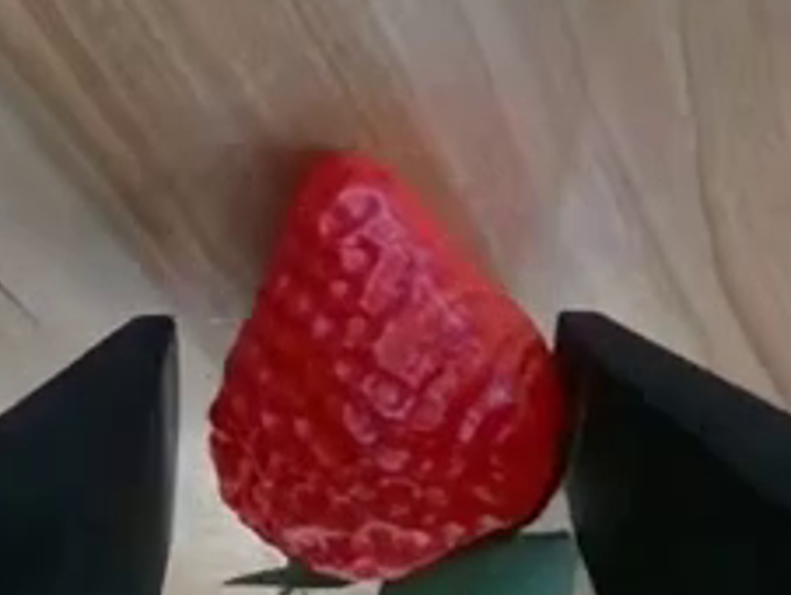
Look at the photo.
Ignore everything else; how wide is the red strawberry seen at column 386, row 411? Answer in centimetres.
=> Approximately 2.9 cm.
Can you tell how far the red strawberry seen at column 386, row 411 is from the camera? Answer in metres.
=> Approximately 0.092 m.
